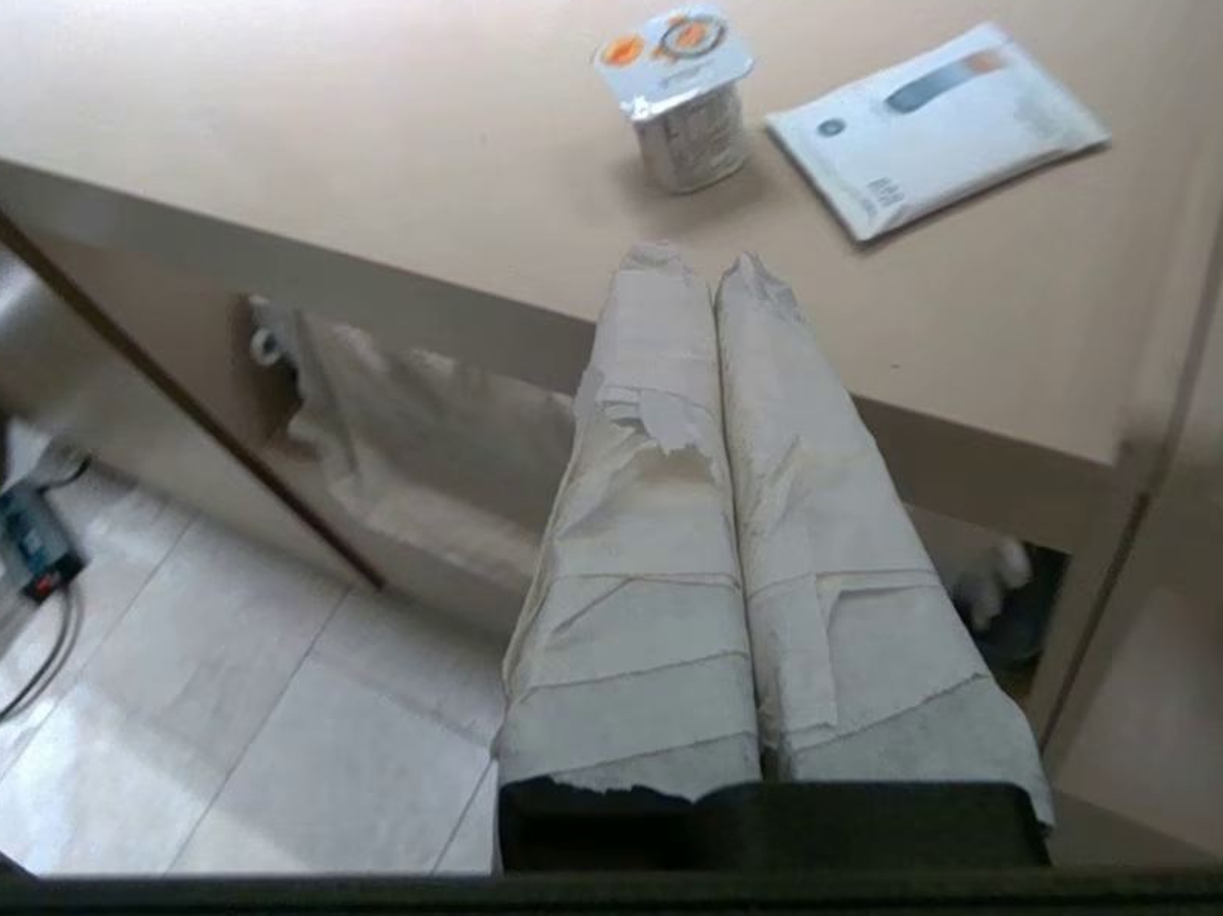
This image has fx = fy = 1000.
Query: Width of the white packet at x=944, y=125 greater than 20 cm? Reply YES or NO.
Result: NO
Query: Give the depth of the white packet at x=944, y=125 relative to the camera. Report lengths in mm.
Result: 460
